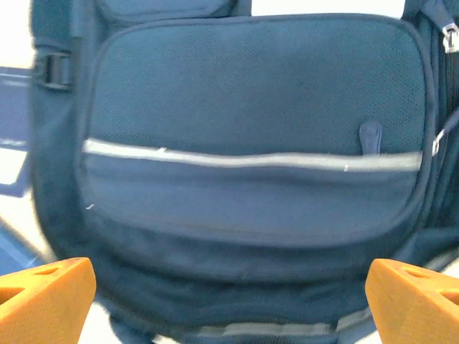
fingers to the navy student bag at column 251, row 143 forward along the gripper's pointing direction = 0.11m
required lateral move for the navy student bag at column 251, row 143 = right
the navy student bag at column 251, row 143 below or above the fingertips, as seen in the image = above
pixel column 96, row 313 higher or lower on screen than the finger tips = lower
